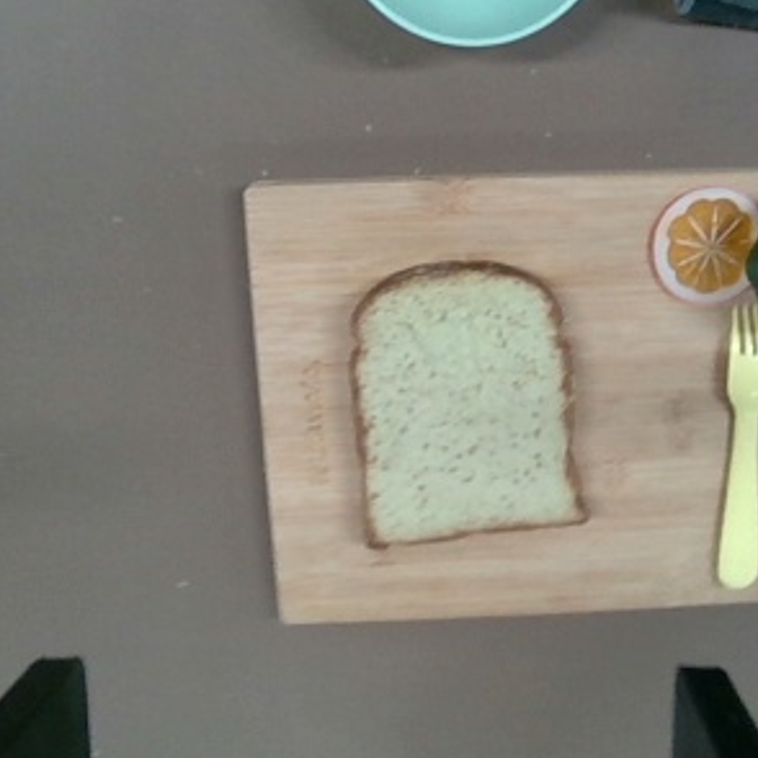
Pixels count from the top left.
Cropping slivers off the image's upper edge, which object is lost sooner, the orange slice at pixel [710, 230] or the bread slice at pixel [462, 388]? the orange slice
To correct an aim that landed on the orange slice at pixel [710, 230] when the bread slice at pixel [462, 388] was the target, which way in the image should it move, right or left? left
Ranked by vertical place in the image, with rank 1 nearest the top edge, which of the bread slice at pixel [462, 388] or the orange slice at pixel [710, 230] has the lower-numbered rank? the orange slice
